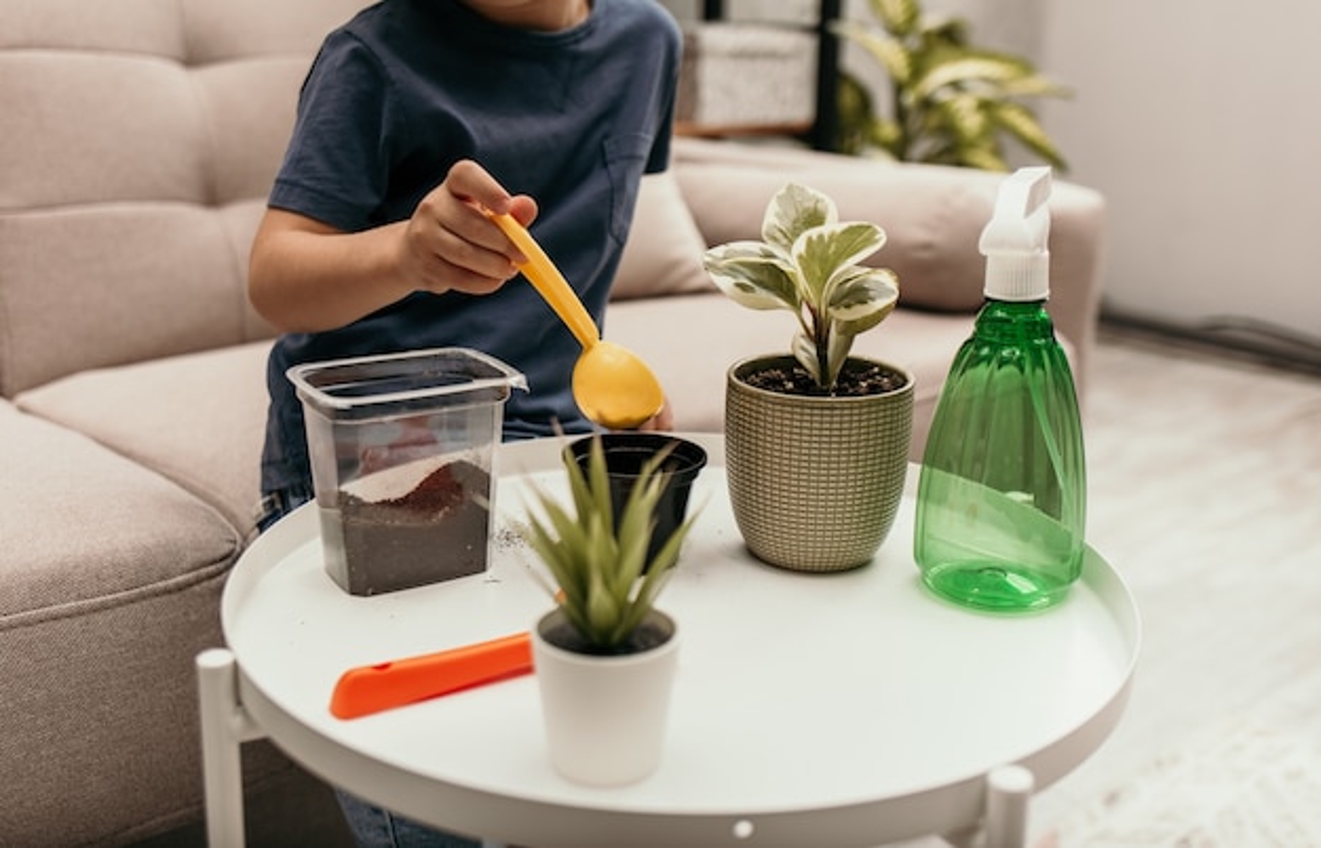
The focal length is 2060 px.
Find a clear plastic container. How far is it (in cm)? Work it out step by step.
Pixel: (404, 463)
Edges: (391, 591), (416, 351)
Apparent size = sqrt((416 - 391)^2 + (591 - 351)^2) = 241 px
True size ≈ 14.4 cm
Distance from the camera = focal length * true size / apparent size = 2060 * 14.4 / 241 = 123.1 cm
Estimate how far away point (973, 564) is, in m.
1.242
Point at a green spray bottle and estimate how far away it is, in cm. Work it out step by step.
Pixel: (1007, 433)
Edges: (994, 606), (1024, 171)
Apparent size = sqrt((1024 - 994)^2 + (606 - 171)^2) = 436 px
True size ≈ 25.8 cm
Distance from the camera = focal length * true size / apparent size = 2060 * 25.8 / 436 = 121.9 cm
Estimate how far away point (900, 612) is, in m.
1.202
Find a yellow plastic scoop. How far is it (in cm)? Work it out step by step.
Pixel: (600, 359)
Edges: (488, 212), (640, 422)
Apparent size = sqrt((640 - 488)^2 + (422 - 212)^2) = 259 px
True size ≈ 16.2 cm
Distance from the camera = focal length * true size / apparent size = 2060 * 16.2 / 259 = 128.8 cm
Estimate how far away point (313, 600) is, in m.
1.205
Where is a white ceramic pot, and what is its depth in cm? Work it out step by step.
Pixel: (604, 707)
Edges: (558, 610), (619, 785)
Apparent size = sqrt((619 - 558)^2 + (785 - 610)^2) = 185 px
True size ≈ 9.0 cm
Distance from the camera = focal length * true size / apparent size = 2060 * 9.0 / 185 = 100.2 cm
